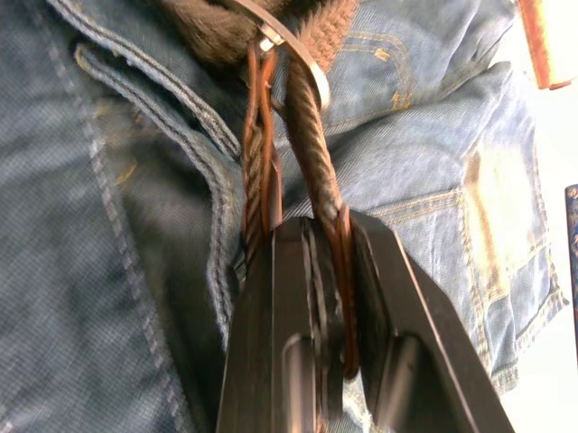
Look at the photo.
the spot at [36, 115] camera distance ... 0.10 metres
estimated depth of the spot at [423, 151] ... 0.22 metres
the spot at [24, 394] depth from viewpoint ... 0.09 metres
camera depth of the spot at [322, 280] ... 0.07 metres
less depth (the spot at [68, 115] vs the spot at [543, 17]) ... the spot at [68, 115]
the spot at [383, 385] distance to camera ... 0.06 metres
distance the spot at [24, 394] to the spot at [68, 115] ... 0.07 metres
